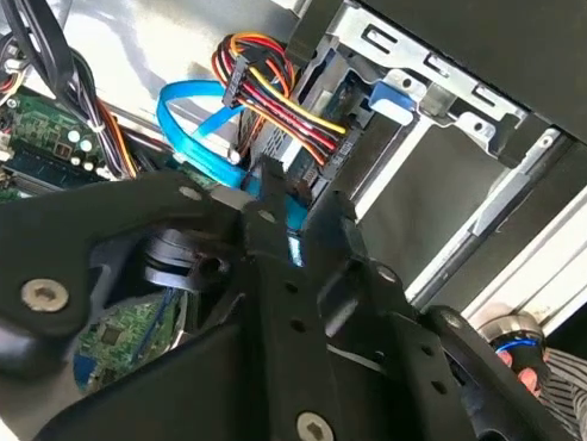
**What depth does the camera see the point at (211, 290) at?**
Around 11.1 cm

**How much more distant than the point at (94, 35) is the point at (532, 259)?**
Around 14.0 cm

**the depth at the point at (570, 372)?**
Around 65.0 cm

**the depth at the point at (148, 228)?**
Around 9.8 cm

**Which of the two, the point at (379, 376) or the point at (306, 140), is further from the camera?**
The point at (306, 140)

